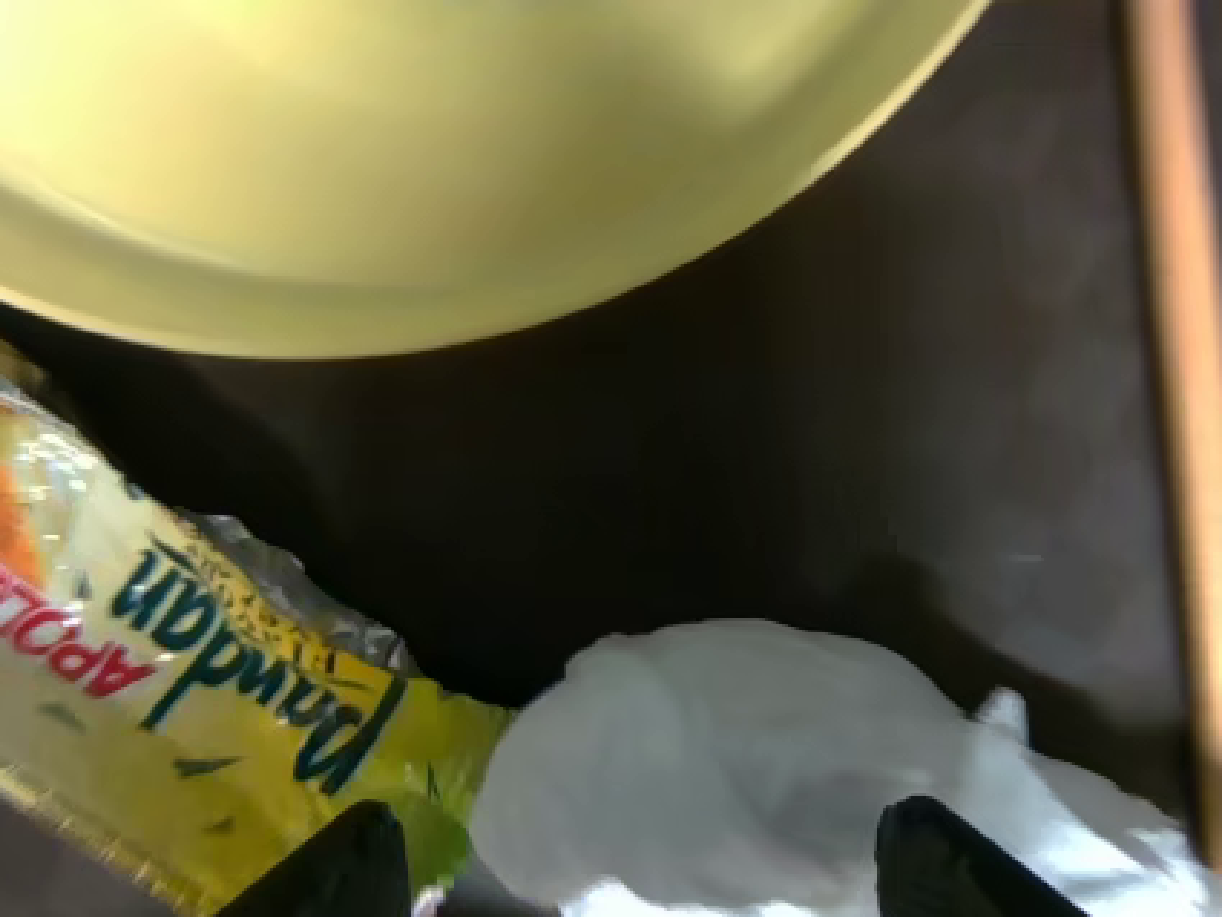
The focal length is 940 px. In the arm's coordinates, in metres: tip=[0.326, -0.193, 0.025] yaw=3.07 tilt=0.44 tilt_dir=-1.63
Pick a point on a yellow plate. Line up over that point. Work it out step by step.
Yellow plate: pixel (343, 145)
Going straight down, the gripper lands at: (624, 831)
Offset right in the picture ≈ -0.038 m
Offset up in the picture ≈ 0.081 m
Picture right, in the arm's axes = (cos(yaw), sin(yaw)) = (cos(3.07), sin(3.07)) = (-0.997, 0.072)
Picture up, in the arm's axes = (-sin(yaw), cos(yaw)) = (-0.072, -0.997)
Move = offset right × picture right + offset up × picture up = -0.038 × (-0.997, 0.072) + 0.081 × (-0.072, -0.997) = (0.032, -0.083) m
Target = tip + move = (0.326, -0.193) + (0.032, -0.083) = (0.358, -0.276) m
Distance to move = √(0.032² + (-0.083)²) = 0.089 m
Already lined up (within 0.02 m)? 0.089 ≥ 0.02, so no
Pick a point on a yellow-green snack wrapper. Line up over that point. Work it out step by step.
Yellow-green snack wrapper: pixel (139, 648)
Going straight down, the gripper lands at: (624, 831)
Offset right in the picture ≈ -0.064 m
Offset up in the picture ≈ 0.015 m
Picture right, in the arm's axes = (cos(yaw), sin(yaw)) = (cos(3.07), sin(3.07)) = (-0.997, 0.072)
Picture up, in the arm's axes = (-sin(yaw), cos(yaw)) = (-0.072, -0.997)
Move = offset right × picture right + offset up × picture up = -0.064 × (-0.997, 0.072) + 0.015 × (-0.072, -0.997) = (0.063, -0.020) m
Target = tip + move = (0.326, -0.193) + (0.063, -0.020) = (0.389, -0.213) m
Distance to move = √(0.063² + (-0.020)²) = 0.066 m
Already lined up (within 0.02 m)? 0.066 ≥ 0.02, so no
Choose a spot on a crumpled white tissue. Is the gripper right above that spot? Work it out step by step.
Crumpled white tissue: pixel (746, 777)
Going straight down, the gripper lands at: (624, 831)
Offset right in the picture ≈ 0.013 m
Offset up in the picture ≈ 0.006 m
Picture right, in the arm's axes = (cos(yaw), sin(yaw)) = (cos(3.07), sin(3.07)) = (-0.997, 0.072)
Picture up, in the arm's axes = (-sin(yaw), cos(yaw)) = (-0.072, -0.997)
Move = offset right × picture right + offset up × picture up = 0.013 × (-0.997, 0.072) + 0.006 × (-0.072, -0.997) = (-0.013, -0.005) m
Target = tip + move = (0.326, -0.193) + (-0.013, -0.005) = (0.313, -0.198) m
Distance to move = √((-0.013)² + (-0.005)²) = 0.014 m
Lined up (within 0.02 m)? 0.014 < 0.02, so yes
